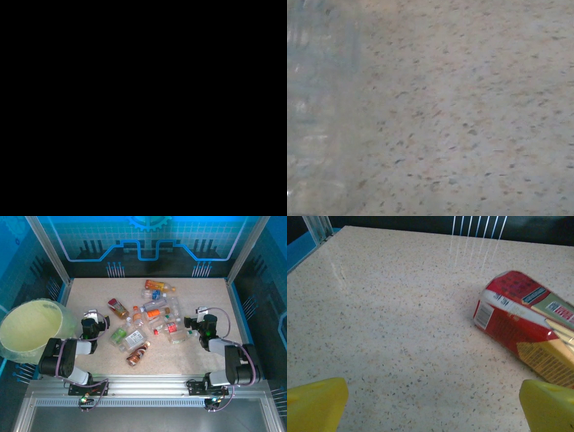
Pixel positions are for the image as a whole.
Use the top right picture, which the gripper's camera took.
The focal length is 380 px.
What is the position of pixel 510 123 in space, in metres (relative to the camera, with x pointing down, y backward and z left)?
(0.009, -0.231, -0.049)

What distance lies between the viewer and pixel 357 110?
0.810ft

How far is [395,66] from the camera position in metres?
0.271

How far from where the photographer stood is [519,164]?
21.2cm

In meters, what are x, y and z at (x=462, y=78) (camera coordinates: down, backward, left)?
(-0.019, -0.259, -0.022)

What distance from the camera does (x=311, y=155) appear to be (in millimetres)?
172

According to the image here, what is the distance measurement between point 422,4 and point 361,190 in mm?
170

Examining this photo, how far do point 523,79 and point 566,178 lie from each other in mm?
78

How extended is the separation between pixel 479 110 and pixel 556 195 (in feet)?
0.235

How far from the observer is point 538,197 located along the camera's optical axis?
197mm

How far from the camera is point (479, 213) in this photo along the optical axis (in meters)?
0.195

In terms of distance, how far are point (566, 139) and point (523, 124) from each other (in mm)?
27

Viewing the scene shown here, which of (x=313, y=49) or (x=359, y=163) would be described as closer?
(x=313, y=49)

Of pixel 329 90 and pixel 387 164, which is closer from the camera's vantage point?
pixel 329 90

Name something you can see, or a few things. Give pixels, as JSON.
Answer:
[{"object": "clear bottle", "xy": [298, 101]}]

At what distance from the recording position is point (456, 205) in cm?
19.8

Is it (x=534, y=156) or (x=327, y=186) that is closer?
(x=327, y=186)

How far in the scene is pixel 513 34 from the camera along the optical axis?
11.24 inches
